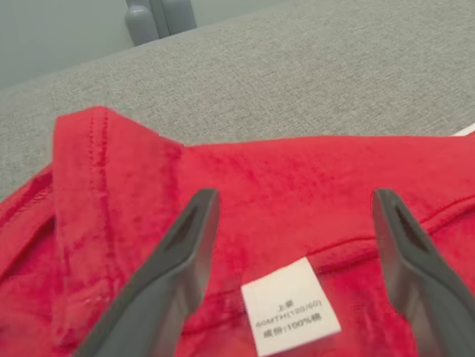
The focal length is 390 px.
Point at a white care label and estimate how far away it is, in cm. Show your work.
Location: (293, 317)
Opposite edges: (249, 320), (324, 293)
Apparent size = sqrt((324 - 249)**2 + (320 - 293)**2) = 80 px
True size ~ 2.5 cm
Depth = focal length * true size / apparent size = 390 * 2.5 / 80 = 12.2 cm
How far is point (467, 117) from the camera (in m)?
0.210
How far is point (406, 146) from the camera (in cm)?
17.5
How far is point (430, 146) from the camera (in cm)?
17.5
